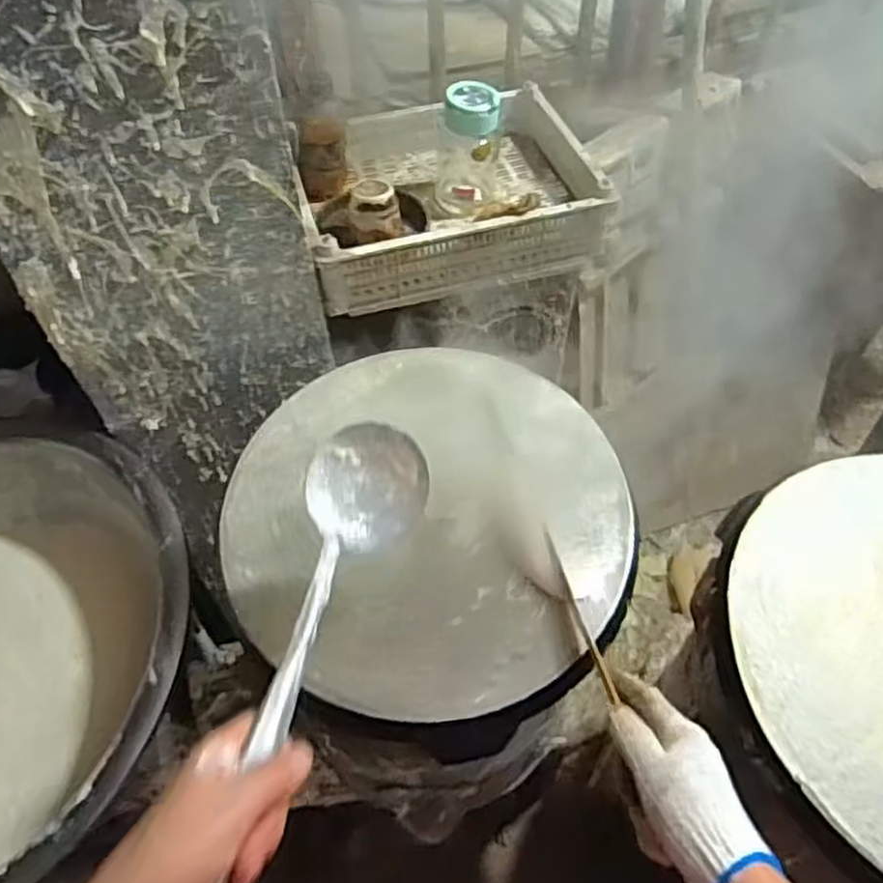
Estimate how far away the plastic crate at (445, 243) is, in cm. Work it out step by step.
Opposite edges: (303, 233), (602, 172)
Real size: about 39.1 cm
Apparent size = sqrt((602 - 303)^2 + (233 - 172)^2) = 305 px
Focal length: about 740 px
Distance from the camera = focal length * real size / apparent size = 740 * 39.1 / 305 = 94.9 cm
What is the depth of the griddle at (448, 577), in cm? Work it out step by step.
Opposite edges: (219, 535), (638, 535)
Real size: about 39.7 cm
Apparent size = 638 - 219 = 419 px
Distance from the camera = focal length * real size / apparent size = 740 * 39.7 / 419 = 70.1 cm
